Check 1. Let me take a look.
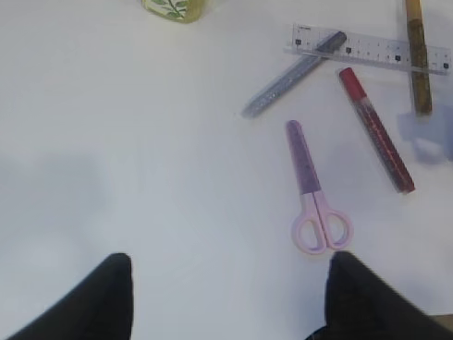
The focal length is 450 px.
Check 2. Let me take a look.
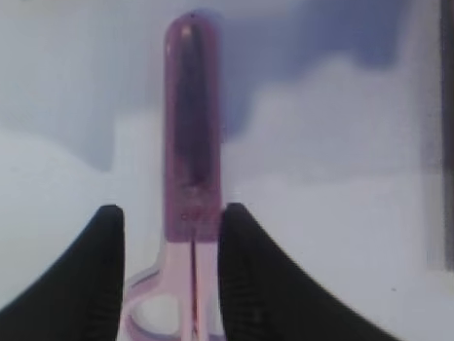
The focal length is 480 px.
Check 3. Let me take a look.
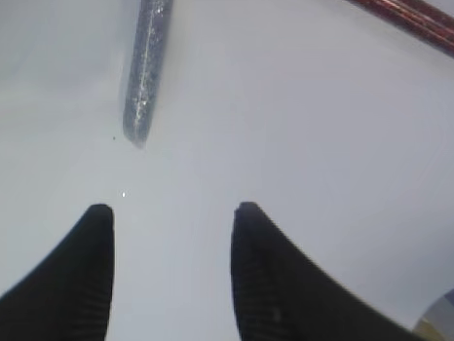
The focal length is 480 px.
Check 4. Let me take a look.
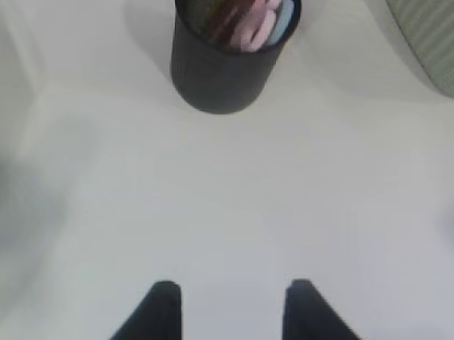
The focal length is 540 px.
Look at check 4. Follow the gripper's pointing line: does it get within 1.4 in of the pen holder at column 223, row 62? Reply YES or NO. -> YES.
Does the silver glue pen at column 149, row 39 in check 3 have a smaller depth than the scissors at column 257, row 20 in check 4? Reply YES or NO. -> YES.
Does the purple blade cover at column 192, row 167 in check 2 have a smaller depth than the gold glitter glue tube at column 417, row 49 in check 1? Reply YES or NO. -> YES.
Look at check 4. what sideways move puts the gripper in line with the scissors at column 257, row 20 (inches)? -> 0.7 in to the right.
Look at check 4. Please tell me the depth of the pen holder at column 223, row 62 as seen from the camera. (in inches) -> 13.5 in.
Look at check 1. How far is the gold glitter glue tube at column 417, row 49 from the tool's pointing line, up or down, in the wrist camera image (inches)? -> 0.7 in up.
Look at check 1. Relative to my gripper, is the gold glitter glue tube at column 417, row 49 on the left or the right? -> Right.
